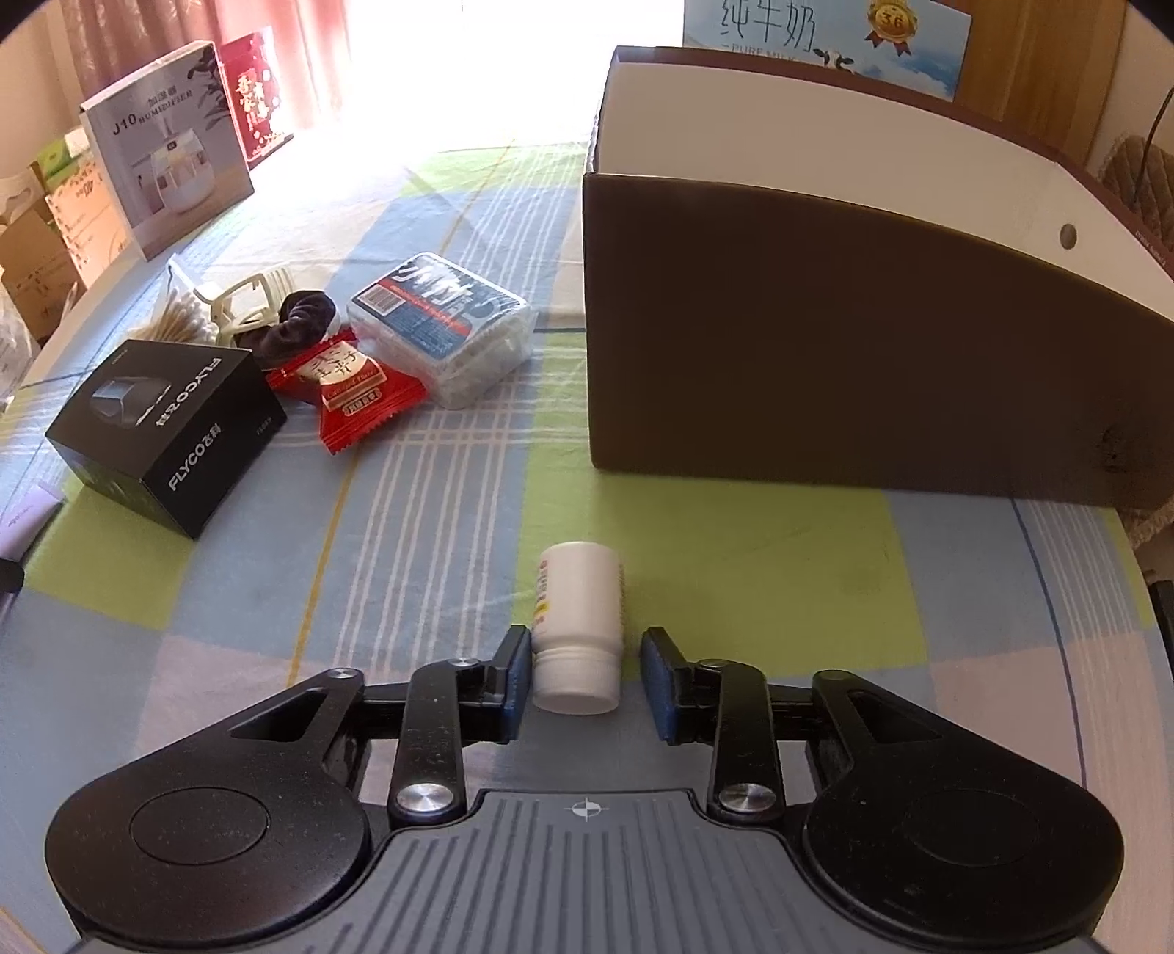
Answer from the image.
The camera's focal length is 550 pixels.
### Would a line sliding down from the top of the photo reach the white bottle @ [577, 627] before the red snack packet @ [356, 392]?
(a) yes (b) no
b

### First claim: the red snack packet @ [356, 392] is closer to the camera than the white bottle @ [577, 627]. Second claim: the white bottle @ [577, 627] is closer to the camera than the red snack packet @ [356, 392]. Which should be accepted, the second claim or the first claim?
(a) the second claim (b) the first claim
a

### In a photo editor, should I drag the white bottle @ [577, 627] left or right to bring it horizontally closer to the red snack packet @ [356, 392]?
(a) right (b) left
b

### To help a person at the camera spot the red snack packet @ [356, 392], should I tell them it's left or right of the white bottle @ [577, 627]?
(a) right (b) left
b

